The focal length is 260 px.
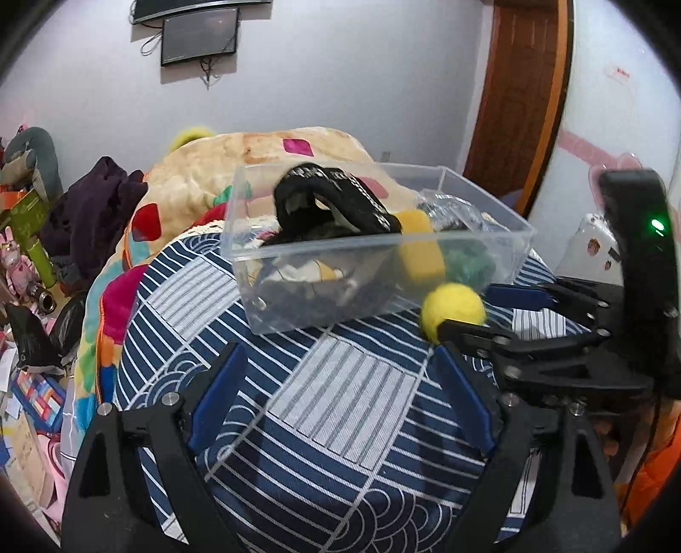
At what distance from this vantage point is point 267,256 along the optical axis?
0.422ft

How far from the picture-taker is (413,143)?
177.3 cm

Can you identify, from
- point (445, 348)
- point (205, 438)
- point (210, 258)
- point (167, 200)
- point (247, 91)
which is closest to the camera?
point (205, 438)

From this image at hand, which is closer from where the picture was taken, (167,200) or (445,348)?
(445,348)

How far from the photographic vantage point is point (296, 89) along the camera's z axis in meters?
1.189

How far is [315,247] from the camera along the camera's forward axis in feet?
0.445

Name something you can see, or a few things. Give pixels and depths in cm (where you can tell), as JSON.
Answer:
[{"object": "wooden door", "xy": [519, 93], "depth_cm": 124.4}, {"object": "clear plastic bin", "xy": [489, 199]}, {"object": "yellow sponge", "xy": [419, 246], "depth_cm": 15.7}, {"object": "colourful blanket", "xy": [255, 153], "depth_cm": 61.1}, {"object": "yellow felt ball", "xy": [451, 308], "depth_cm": 16.8}, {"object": "blue patterned cloth", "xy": [341, 409], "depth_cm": 14.2}]

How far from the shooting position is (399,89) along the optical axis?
4.630ft

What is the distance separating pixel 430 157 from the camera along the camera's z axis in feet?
6.313

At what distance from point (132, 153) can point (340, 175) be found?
1480 millimetres

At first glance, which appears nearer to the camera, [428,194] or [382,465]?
[382,465]

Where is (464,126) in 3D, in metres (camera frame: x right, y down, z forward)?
(1.068, -1.295, 1.832)

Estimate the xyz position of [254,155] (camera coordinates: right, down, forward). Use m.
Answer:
(-0.225, -0.310, 0.604)

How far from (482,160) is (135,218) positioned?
2314 millimetres

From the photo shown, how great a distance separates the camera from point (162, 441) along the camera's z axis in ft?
0.157

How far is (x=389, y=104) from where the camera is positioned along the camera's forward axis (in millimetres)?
1468

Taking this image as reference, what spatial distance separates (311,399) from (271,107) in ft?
4.946

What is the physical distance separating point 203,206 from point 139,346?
43.2 cm
